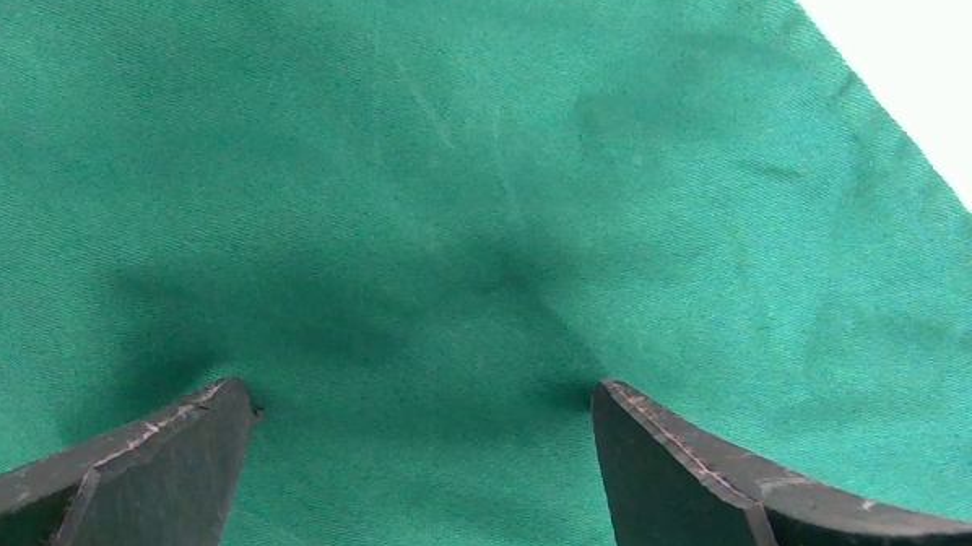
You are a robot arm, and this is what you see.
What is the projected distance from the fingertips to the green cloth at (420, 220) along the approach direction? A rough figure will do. approx. 3 centimeters
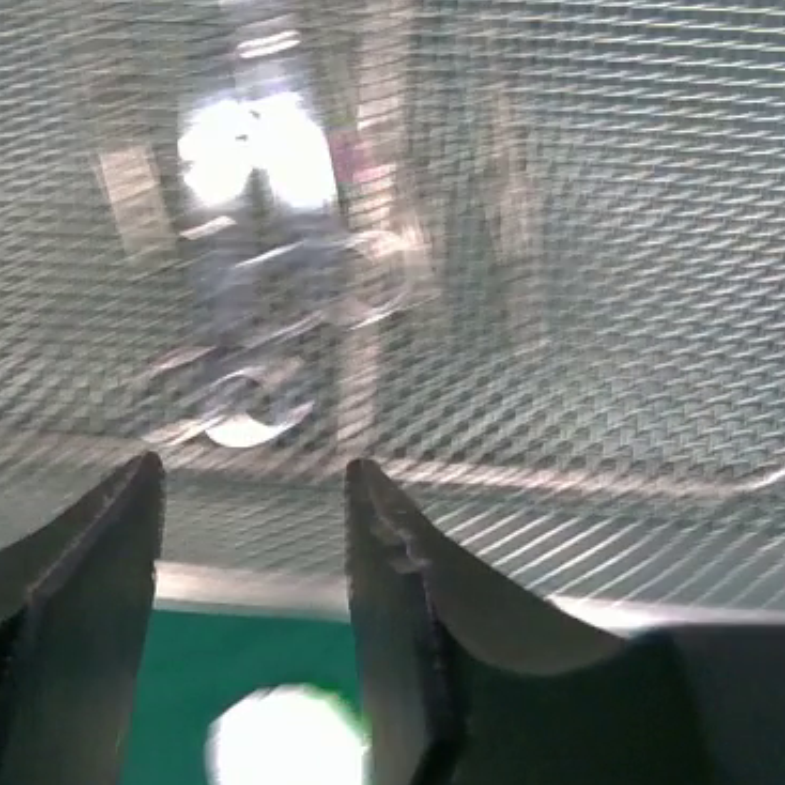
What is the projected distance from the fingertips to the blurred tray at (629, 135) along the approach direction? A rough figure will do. approx. 14 centimeters
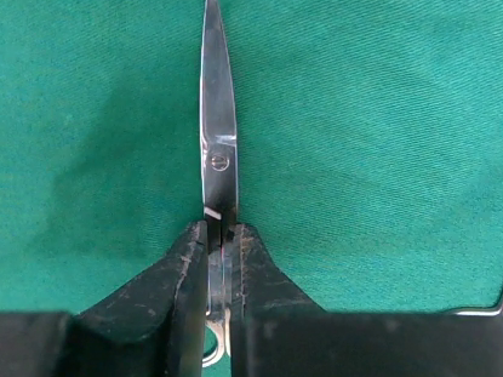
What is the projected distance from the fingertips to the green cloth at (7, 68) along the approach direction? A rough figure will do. approx. 2 centimeters
